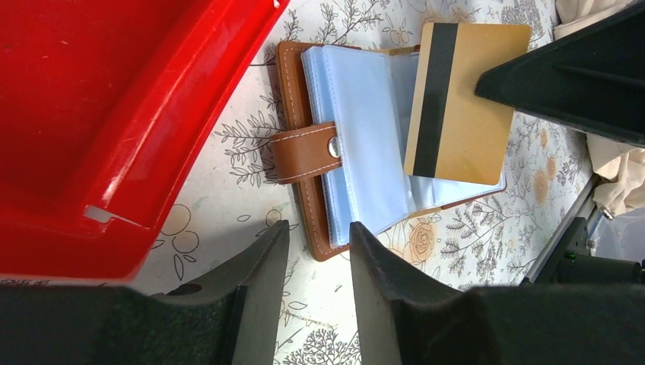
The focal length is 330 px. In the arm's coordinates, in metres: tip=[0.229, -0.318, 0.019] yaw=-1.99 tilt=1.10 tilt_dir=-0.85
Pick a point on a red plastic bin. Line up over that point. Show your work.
Red plastic bin: pixel (122, 68)
Where the gripper would land: (309, 226)
Gap right in the picture ≈ -0.079 m
Gap up in the picture ≈ 0.056 m
Picture right, in the arm's axes = (cos(yaw), sin(yaw)) = (cos(-1.99), sin(-1.99)) = (-0.407, -0.913)
Picture up, in the arm's axes = (-sin(yaw), cos(yaw)) = (0.913, -0.407)
Move = gap right · picture right + gap up · picture up = -0.079 · (-0.407, -0.913) + 0.056 · (0.913, -0.407) = (0.083, 0.049) m
Target = tip + move = (0.229, -0.318) + (0.083, 0.049) = (0.312, -0.269) m
Distance to move = √(0.083² + 0.049²) = 0.096 m
Lined up already (within 0.02 m)? 0.096 ≥ 0.02, so no
